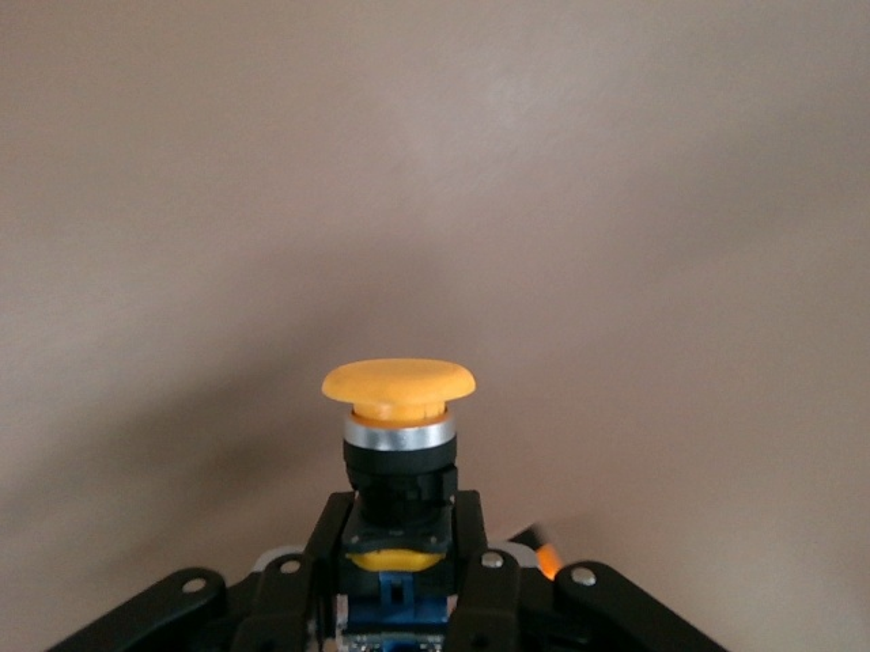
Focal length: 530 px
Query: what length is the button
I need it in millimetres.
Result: Probably 39mm.
